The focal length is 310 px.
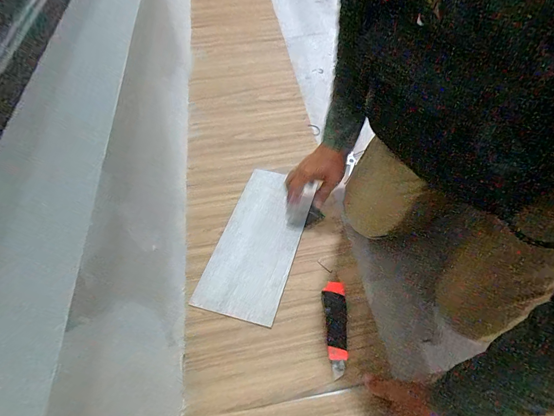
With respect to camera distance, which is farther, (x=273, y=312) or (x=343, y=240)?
(x=343, y=240)

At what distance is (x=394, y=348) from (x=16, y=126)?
1.623ft

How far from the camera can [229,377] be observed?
474 millimetres

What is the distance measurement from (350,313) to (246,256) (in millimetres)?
215

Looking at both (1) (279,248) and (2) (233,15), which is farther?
(2) (233,15)

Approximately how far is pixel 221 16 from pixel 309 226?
1012 millimetres

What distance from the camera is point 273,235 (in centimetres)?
61.1

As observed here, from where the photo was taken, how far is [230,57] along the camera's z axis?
1.152 metres

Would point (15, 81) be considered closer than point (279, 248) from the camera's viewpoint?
Yes

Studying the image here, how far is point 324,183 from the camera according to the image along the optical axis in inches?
22.10

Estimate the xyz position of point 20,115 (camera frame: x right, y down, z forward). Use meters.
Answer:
(-0.174, -0.062, 0.232)

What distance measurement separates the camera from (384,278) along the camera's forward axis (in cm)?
50.8

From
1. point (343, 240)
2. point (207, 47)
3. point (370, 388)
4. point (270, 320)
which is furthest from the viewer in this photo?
point (207, 47)

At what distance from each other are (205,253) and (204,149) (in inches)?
11.39

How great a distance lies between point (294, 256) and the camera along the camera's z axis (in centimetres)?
58.7

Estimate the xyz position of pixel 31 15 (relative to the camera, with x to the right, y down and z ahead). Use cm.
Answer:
(-19.1, -14.9, 26.9)

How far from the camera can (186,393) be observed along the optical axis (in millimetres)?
460

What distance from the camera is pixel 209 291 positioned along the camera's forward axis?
0.554m

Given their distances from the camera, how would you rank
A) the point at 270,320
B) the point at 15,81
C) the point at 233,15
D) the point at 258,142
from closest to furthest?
1. the point at 15,81
2. the point at 270,320
3. the point at 258,142
4. the point at 233,15

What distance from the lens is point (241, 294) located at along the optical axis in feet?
1.801

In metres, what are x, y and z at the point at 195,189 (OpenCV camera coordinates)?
(-0.180, -0.039, 0.719)

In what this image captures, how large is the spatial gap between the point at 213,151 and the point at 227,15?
762mm

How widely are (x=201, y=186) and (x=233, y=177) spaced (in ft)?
0.245
